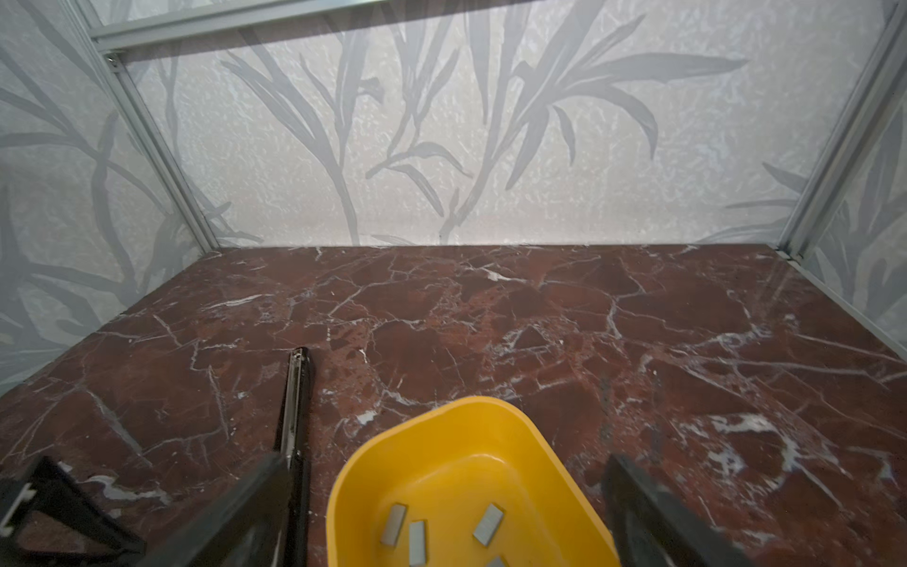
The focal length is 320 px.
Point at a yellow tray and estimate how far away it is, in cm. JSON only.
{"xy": [467, 455], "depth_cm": 30.0}
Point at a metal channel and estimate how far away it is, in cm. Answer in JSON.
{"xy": [108, 67], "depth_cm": 59.2}
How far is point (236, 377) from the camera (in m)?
0.425
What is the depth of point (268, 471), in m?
0.085
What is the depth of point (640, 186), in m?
0.556
